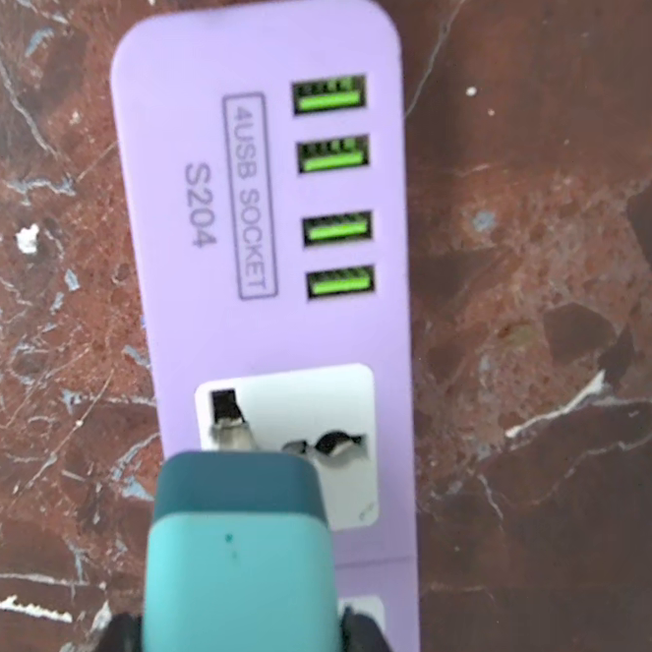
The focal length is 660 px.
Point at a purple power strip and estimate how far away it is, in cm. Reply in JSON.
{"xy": [207, 73], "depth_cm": 10.8}
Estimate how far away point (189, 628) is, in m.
0.084
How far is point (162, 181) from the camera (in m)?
0.112
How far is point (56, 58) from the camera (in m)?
0.137
